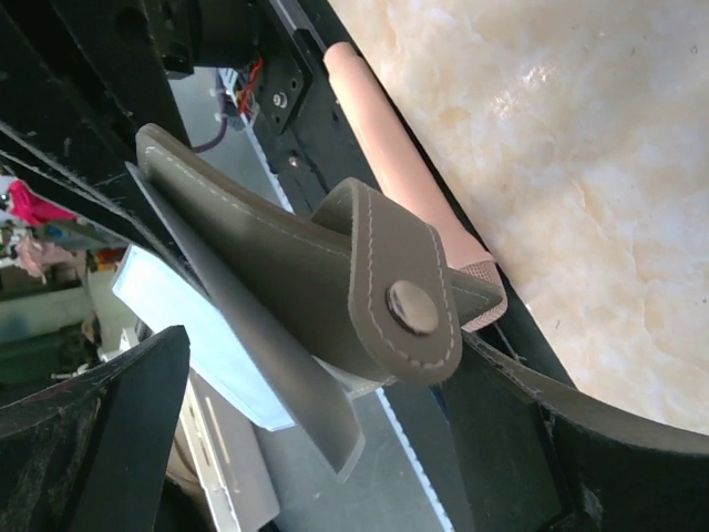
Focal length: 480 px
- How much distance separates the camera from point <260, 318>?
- roughly 112 millimetres
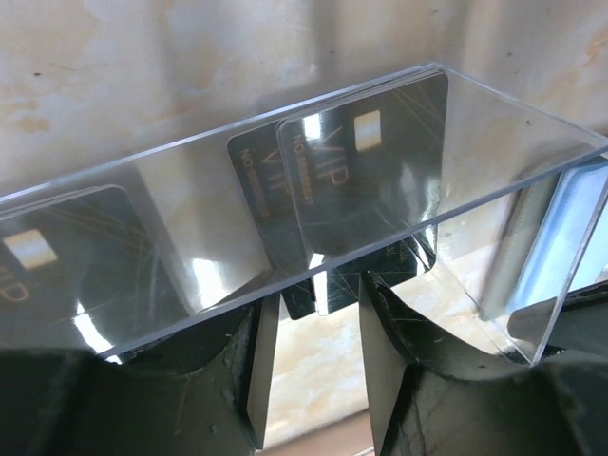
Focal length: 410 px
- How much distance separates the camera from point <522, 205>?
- roughly 182 millimetres
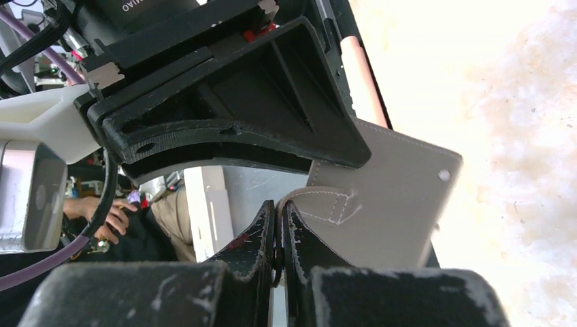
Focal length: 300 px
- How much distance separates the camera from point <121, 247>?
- roughly 929 millimetres
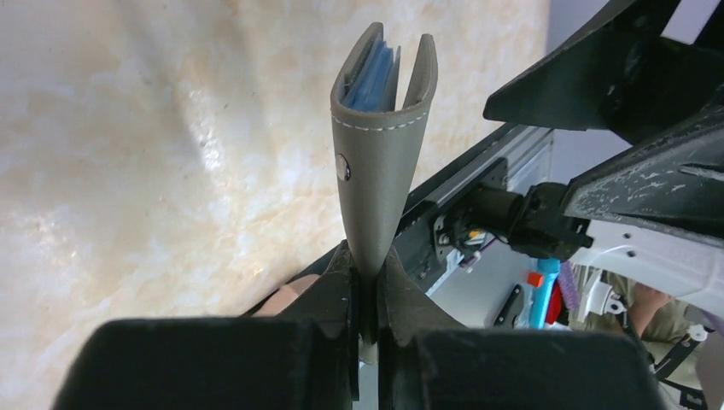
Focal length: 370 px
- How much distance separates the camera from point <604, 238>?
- roughly 393 millimetres
